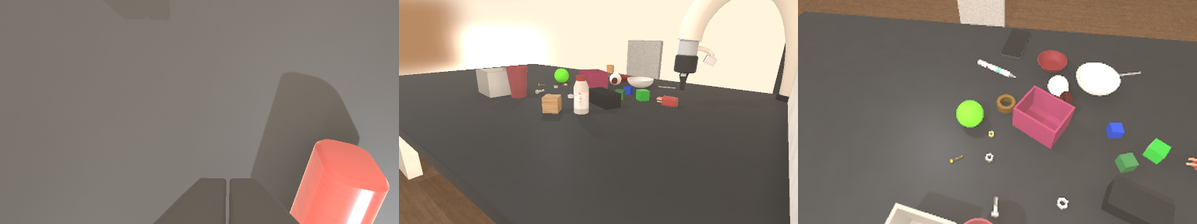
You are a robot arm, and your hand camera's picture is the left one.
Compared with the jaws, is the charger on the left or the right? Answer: I'm going with right.
